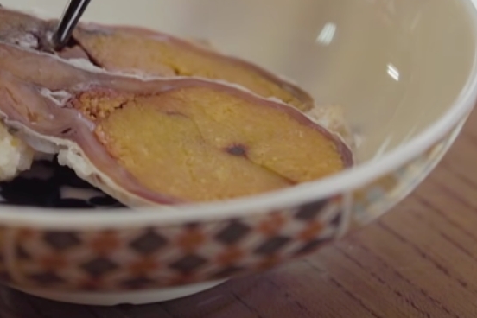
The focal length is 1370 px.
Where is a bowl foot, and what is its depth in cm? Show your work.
Location: (121, 295)
Opposite edges: (12, 287), (225, 280)
Span in the image = sqrt((225 - 12)^2 + (287 - 280)^2) = 213 px
Real span ≈ 3.4 cm
Distance from the camera = focal length * real span / span in the image = 1370 * 3.4 / 213 = 21.9 cm
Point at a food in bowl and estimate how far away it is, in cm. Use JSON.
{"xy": [93, 108], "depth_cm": 24.2}
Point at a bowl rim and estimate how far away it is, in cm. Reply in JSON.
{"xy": [158, 212], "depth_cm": 19.0}
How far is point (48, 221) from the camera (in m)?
0.189
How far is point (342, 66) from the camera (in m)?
0.277
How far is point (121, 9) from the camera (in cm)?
30.2
